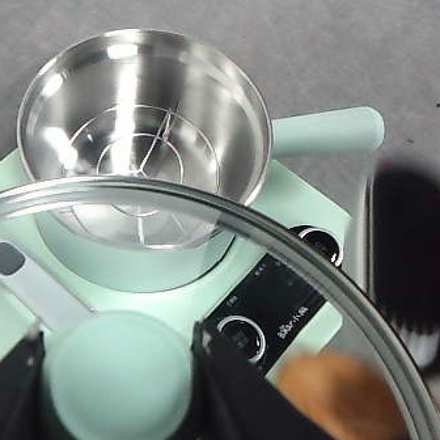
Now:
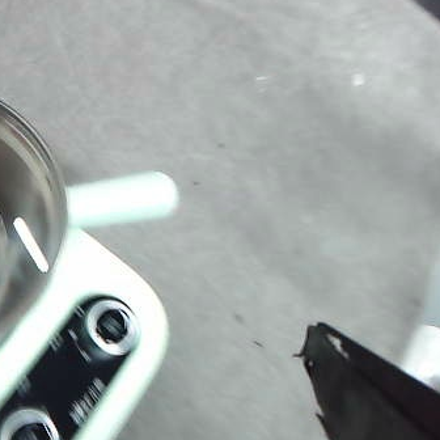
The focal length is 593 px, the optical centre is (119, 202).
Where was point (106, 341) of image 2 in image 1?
hidden
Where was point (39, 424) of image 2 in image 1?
[248, 321]
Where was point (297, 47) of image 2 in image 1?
out of view
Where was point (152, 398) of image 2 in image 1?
hidden
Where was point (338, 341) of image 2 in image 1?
on the gripper
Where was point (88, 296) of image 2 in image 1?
[294, 224]
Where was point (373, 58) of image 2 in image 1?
out of view
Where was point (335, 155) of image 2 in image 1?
out of view
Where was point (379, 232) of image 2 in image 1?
out of view
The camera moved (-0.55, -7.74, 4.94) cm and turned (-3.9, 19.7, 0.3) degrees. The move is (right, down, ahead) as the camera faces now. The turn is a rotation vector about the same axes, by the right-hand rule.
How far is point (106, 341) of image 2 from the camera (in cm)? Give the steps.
In image 1: hidden, so can't triangulate
Depth ≈ 37.9 cm
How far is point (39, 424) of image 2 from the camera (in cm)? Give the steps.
In image 1: (248, 321)
Lens distortion: small
Corrected for the turn = (248, 321) rotated by (3.9, -19.7, -0.3) degrees = (42, 278)
Parallax in y = 278 - 424 = -146 px
Pixels from centre = 278 - 202 = 76 px
Depth = (focal length × move down - pixels from centre × move ahead) / parallax = (593 × (-7.74) - 76 × 4.94) / (-146) = (-4589.82 - 375.44) / (-146) = -4965.26 / (-146) = 34.0 cm
